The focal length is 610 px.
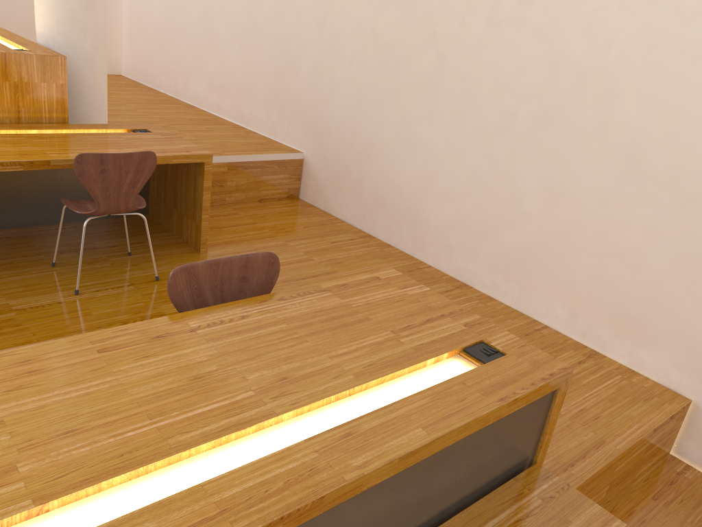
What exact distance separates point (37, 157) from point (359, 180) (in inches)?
85.3

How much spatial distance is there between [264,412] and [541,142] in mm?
2470

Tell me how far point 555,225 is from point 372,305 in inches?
68.1

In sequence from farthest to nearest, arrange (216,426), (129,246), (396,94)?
(396,94) → (129,246) → (216,426)

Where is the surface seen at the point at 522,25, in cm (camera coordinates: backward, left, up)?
(-324, -91, 127)

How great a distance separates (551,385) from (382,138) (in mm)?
2771

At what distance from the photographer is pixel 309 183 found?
15.9 feet

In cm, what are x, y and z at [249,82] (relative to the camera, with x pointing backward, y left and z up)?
(-526, 88, 156)

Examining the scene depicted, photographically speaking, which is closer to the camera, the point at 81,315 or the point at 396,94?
the point at 81,315

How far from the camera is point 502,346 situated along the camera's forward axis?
5.87 feet

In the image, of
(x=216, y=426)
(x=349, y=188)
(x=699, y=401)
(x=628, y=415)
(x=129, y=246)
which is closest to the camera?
(x=216, y=426)

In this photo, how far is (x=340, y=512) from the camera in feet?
4.02

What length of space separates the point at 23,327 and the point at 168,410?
1.66 m

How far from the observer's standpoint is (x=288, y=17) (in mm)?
4723

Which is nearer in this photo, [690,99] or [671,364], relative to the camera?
[690,99]

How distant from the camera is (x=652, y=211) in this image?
2.88 m

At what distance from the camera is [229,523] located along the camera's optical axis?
105 cm

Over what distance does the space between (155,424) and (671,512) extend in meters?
2.33

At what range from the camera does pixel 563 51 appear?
3089mm

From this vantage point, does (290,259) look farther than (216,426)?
Yes

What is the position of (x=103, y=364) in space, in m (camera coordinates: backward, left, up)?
(-1.43, 0.58, -0.24)

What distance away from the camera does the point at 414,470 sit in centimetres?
136

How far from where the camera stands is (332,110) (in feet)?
14.8
